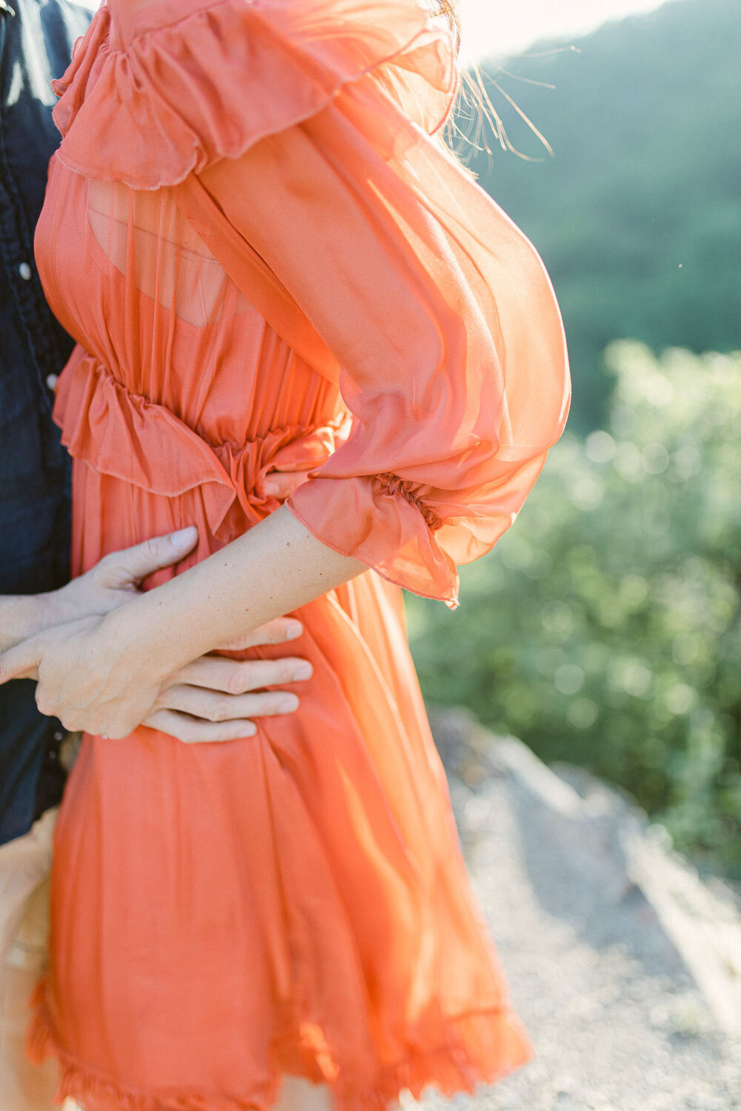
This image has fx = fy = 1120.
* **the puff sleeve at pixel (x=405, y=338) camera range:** 739 millimetres
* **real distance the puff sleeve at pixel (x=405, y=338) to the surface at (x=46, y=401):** 368 millimetres
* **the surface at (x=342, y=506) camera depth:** 764 millimetres
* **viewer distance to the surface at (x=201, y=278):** 772 millimetres
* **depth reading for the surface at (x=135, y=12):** 723 millimetres
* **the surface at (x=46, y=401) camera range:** 952 millimetres
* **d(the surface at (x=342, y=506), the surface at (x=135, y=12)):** 347 millimetres
